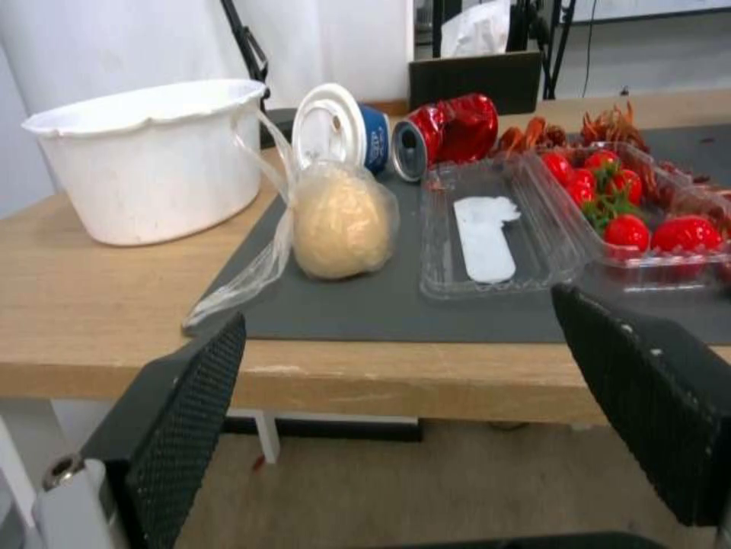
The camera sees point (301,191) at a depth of 0.288 metres.
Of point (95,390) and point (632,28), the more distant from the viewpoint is point (632,28).
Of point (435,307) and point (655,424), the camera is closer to point (655,424).
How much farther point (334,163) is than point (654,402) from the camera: 0.215 metres.
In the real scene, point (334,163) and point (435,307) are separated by 0.117 metres, point to point.
